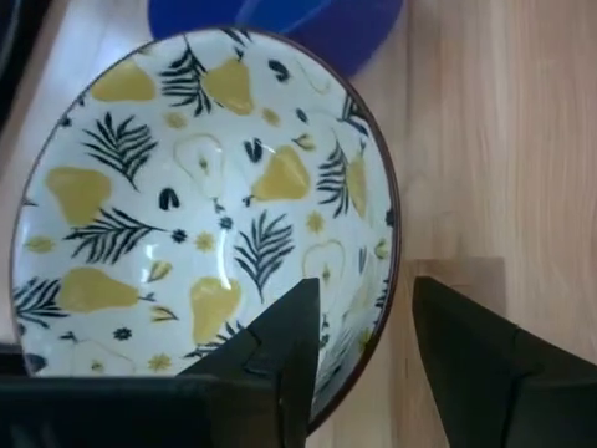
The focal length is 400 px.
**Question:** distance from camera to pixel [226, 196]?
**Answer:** Around 16 centimeters.

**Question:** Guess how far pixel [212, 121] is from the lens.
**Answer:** Depth: 14 centimeters.

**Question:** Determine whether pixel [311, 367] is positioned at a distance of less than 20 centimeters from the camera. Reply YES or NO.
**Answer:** YES.

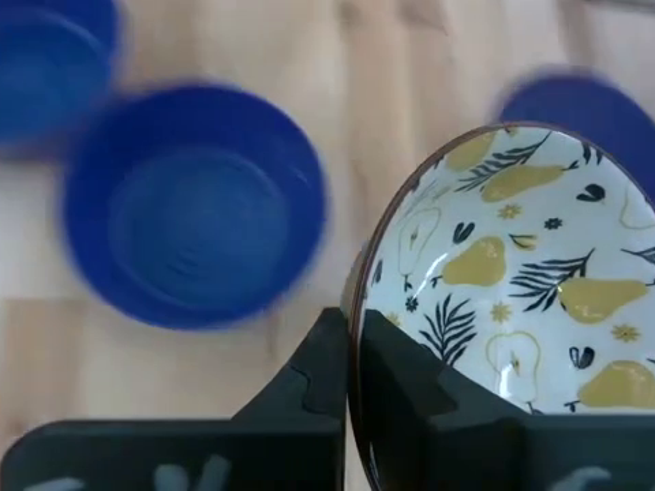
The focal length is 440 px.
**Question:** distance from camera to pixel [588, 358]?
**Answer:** Around 15 centimeters.

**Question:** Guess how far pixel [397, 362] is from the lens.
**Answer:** Depth: 8 centimeters.

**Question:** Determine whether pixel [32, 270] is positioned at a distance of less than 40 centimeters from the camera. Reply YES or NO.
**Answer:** YES.

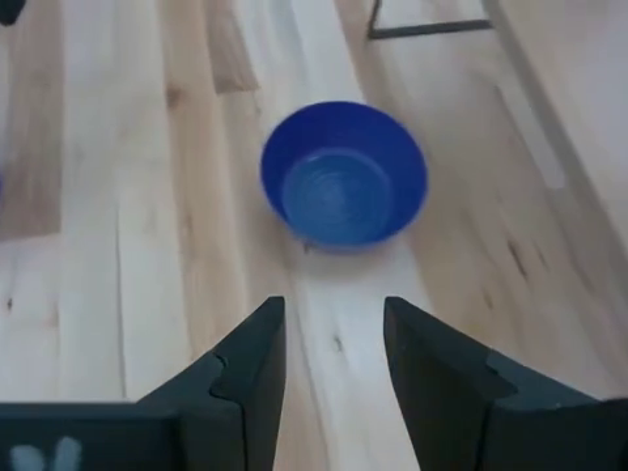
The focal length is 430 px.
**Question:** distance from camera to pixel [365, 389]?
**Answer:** Around 28 centimeters.

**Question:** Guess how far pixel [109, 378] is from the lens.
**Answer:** Depth: 27 centimeters.

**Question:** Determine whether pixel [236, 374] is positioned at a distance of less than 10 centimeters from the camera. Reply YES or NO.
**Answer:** YES.

